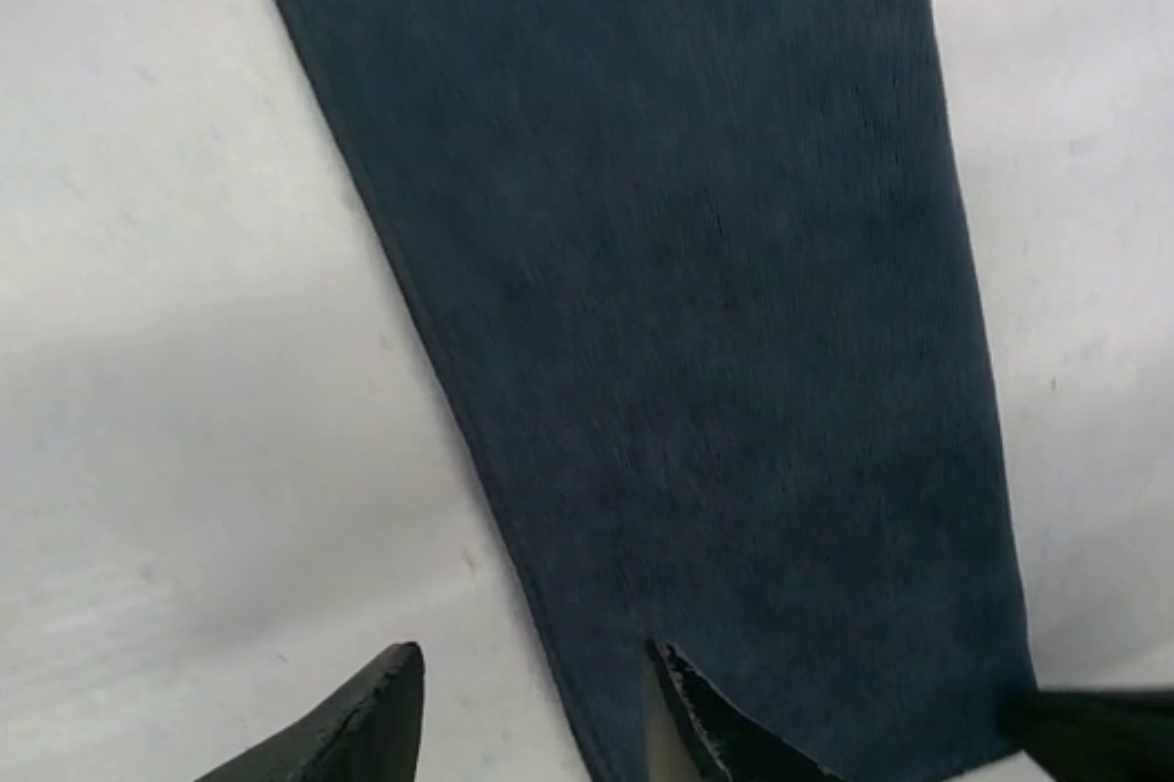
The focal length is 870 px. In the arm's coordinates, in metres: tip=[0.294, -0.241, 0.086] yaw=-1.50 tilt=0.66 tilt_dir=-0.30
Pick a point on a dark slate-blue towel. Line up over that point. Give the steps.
Dark slate-blue towel: at (660, 192)
Spot straight below the gripper: (466, 546)
Gap right in the image ~ 0.044 m
Gap up in the image ~ 0.083 m
Image right, in the arm's axes = (cos(yaw), sin(yaw)) = (cos(-1.50), sin(-1.50)) = (0.071, -0.997)
Image up, in the arm's axes = (-sin(yaw), cos(yaw)) = (0.997, 0.071)
Move = gap right * image right + gap up * image up = 0.044 * (0.071, -0.997) + 0.083 * (0.997, 0.071) = (0.086, -0.038) m
New position = tip + move = (0.294, -0.241) + (0.086, -0.038) = (0.380, -0.279) m
Length of the move = sqrt(0.086**2 + (-0.038)**2) = 0.094 m
Lined up to begin with (within 0.02 m)? 0.094 >= 0.02, so no
